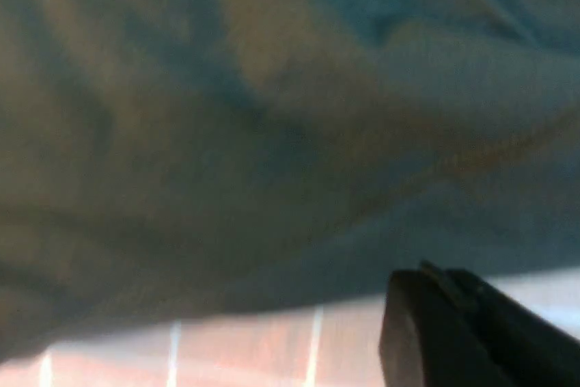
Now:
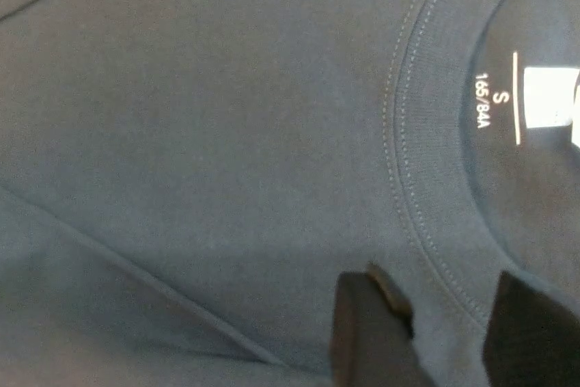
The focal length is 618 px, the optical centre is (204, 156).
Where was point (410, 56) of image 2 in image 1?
out of view
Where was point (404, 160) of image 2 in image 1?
out of view
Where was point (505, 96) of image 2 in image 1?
out of view
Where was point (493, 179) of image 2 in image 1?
out of view
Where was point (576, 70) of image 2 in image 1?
out of view
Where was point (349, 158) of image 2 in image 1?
out of view
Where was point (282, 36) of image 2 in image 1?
out of view
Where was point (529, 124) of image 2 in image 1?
out of view
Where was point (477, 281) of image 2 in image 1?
out of view
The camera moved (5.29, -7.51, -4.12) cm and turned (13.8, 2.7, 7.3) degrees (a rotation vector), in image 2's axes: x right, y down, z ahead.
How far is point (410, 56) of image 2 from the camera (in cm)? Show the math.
Same point in image 1: out of view, so can't triangulate
Estimated depth ~ 21.6 cm
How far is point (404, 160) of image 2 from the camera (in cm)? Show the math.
Same point in image 1: out of view, so can't triangulate
Estimated depth ~ 21.8 cm
